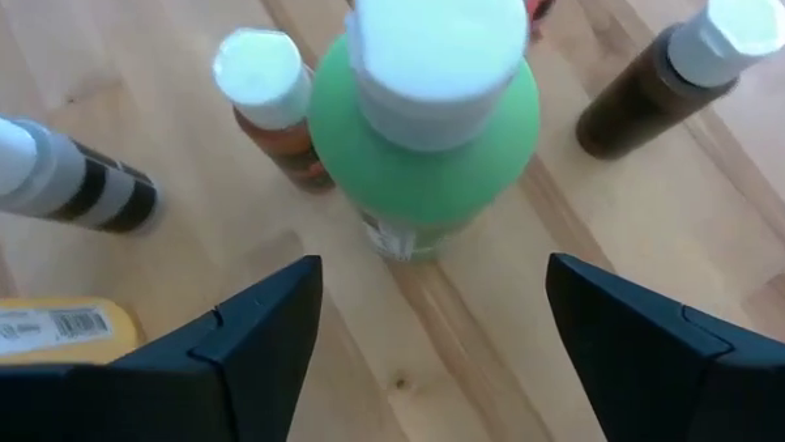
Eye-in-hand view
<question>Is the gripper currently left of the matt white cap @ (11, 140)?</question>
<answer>no</answer>
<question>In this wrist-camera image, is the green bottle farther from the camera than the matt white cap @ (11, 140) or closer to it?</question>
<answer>closer</answer>
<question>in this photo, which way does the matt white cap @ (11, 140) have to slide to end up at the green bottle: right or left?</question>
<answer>right</answer>
